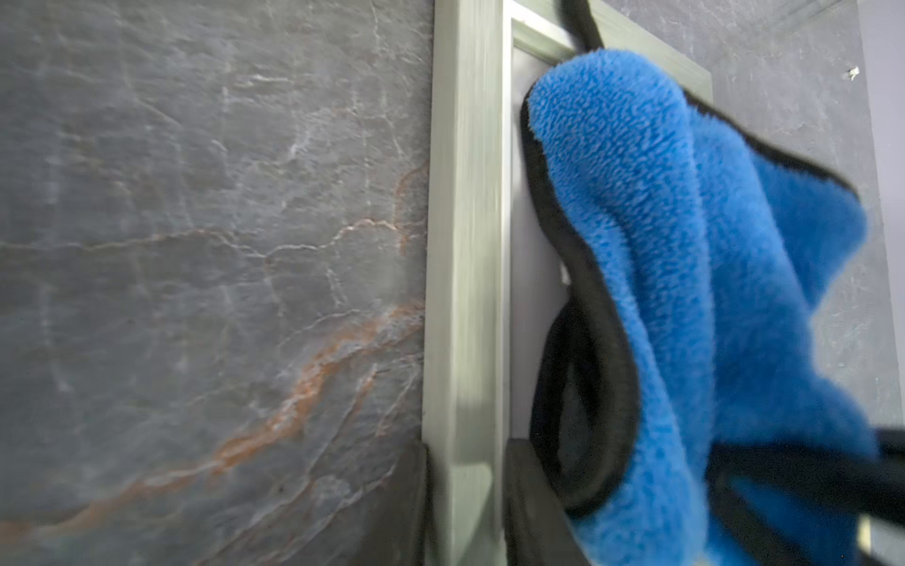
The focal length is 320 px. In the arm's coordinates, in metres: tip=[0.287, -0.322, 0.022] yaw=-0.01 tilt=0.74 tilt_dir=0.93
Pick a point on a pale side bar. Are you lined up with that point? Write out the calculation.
Pale side bar: at (462, 245)
Where the gripper would land if lowered vertically: (454, 458)
Offset right in the image ≈ -0.004 m
Offset up in the image ≈ 0.059 m
Image right, in the arm's axes = (cos(yaw), sin(yaw)) = (cos(-0.01), sin(-0.01)) = (1.000, -0.010)
Image up, in the arm's axes = (-sin(yaw), cos(yaw)) = (0.010, 1.000)
Move = offset right × image right + offset up × image up = -0.004 × (1.000, -0.010) + 0.059 × (0.010, 1.000) = (-0.003, 0.059) m
New position = tip + move = (0.287, -0.322) + (-0.003, 0.059) = (0.284, -0.263) m
Distance to move = √((-0.003)² + 0.059²) = 0.059 m
Lined up (within 0.02 m)? 0.059 ≥ 0.02, so no
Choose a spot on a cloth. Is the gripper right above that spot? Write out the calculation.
Cloth: at (661, 245)
Where the gripper would land if lowered vertically: (454, 458)
Offset right in the image ≈ 0.045 m
Offset up in the image ≈ 0.058 m
Image right, in the arm's axes = (cos(yaw), sin(yaw)) = (cos(-0.01), sin(-0.01)) = (1.000, -0.010)
Image up, in the arm's axes = (-sin(yaw), cos(yaw)) = (0.010, 1.000)
Move = offset right × image right + offset up × image up = 0.045 × (1.000, -0.010) + 0.058 × (0.010, 1.000) = (0.046, 0.058) m
New position = tip + move = (0.287, -0.322) + (0.046, 0.058) = (0.333, -0.264) m
Distance to move = √(0.046² + 0.058²) = 0.074 m
Lined up (within 0.02 m)? 0.074 ≥ 0.02, so no
